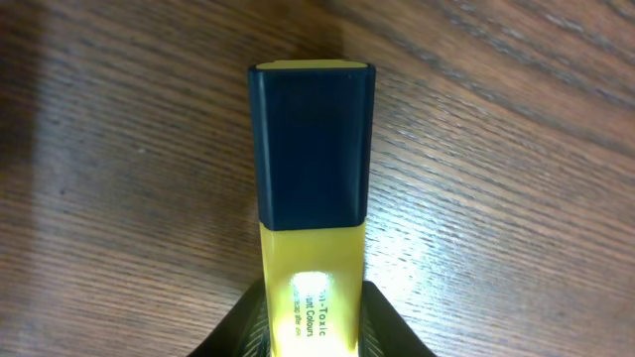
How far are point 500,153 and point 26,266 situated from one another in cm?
13.2

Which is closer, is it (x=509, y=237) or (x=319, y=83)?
(x=319, y=83)

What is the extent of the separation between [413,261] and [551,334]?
68 millimetres

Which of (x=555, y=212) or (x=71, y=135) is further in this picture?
(x=555, y=212)

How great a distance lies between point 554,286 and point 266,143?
110 millimetres

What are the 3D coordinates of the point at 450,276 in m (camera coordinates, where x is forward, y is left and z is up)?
(0.102, -0.043, -0.031)

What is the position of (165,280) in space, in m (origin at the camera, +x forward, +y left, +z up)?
(0.092, 0.043, -0.030)

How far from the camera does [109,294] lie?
9.2 cm

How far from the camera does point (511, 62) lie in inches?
3.05

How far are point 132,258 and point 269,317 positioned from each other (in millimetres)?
42

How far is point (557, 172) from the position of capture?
9.1 cm

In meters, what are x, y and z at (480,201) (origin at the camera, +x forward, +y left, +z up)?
(0.092, -0.048, -0.007)

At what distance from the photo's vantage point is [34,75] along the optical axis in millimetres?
69

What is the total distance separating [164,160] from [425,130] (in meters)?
0.066

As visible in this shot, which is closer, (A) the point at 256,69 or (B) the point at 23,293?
(A) the point at 256,69

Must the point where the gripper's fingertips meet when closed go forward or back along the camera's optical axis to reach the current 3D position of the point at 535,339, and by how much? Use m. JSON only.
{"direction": "forward", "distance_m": 0.023}

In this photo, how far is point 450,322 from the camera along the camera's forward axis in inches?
4.32

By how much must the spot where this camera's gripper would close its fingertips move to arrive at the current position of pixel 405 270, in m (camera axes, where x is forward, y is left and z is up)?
(0.004, -0.028, 0.006)

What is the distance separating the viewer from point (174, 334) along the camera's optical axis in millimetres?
100

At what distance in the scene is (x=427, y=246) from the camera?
9.6cm

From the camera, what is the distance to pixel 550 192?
3.66 inches

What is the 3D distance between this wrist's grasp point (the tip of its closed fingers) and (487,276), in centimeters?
5.7

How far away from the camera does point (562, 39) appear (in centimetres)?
7.6

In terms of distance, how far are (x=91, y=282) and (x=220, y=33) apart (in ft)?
0.253

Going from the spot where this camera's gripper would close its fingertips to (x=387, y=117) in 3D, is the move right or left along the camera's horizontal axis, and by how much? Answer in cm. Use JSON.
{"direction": "right", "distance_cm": 1.8}
